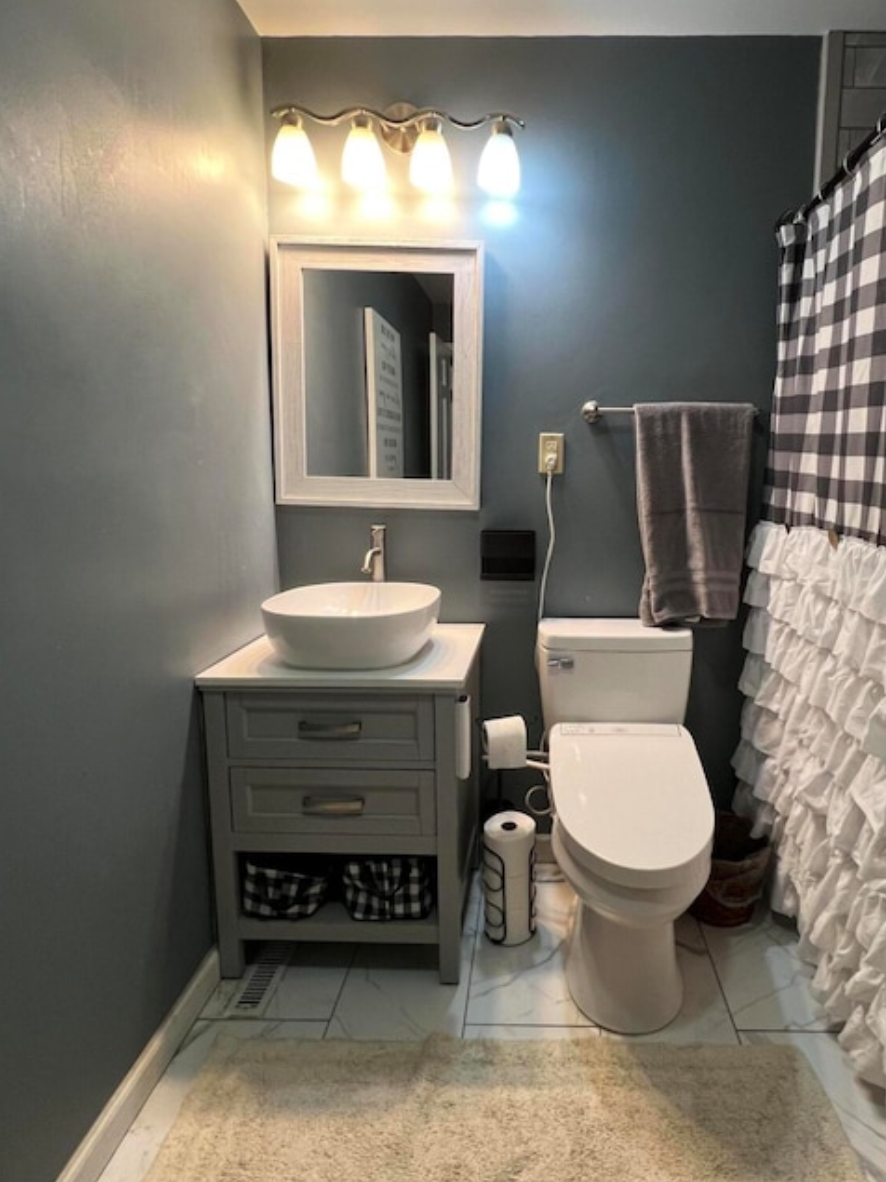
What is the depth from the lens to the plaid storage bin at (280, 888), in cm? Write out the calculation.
Edge pixels: (240, 888), (331, 888)
Real size parallel to the image plane ≈ 21.8 cm
Size in pixels = 331 - 240 = 91 px
Focal length ≈ 630 px
Distance = focal length * real size / size in pixels = 630 * 21.8 / 91 = 150.9 cm
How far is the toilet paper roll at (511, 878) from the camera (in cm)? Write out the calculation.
Edge pixels: (509, 810), (507, 948)
Real size parallel to the image plane ≈ 34.7 cm
Size in pixels = sqrt((509 - 507)^2 + (948 - 810)^2) = 138 px
Distance = focal length * real size / size in pixels = 630 * 34.7 / 138 = 158.4 cm
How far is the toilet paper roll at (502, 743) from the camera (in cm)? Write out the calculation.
Edge pixels: (505, 717), (505, 770)
Real size parallel to the image plane ≈ 14.1 cm
Size in pixels = 770 - 717 = 53 px
Distance = focal length * real size / size in pixels = 630 * 14.1 / 53 = 167.6 cm
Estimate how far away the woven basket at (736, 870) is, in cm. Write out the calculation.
Edge pixels: (744, 817), (713, 927)
Real size parallel to the image plane ≈ 30.2 cm
Size in pixels = sqrt((744 - 713)^2 + (927 - 817)^2) = 114 px
Distance = focal length * real size / size in pixels = 630 * 30.2 / 114 = 166.9 cm
